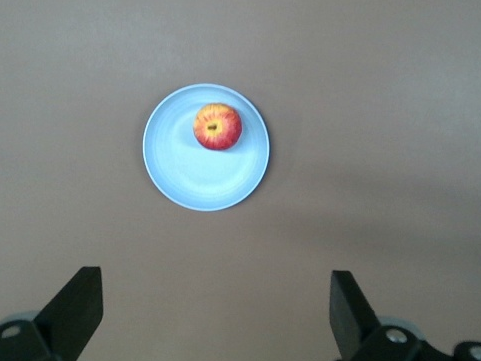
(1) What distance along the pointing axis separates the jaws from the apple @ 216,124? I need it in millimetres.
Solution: roughly 408 millimetres
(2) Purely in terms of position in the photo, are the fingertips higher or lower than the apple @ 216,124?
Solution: lower
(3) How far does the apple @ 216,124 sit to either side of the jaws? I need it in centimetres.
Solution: left: 2.6 centimetres
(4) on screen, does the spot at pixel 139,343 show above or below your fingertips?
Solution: below
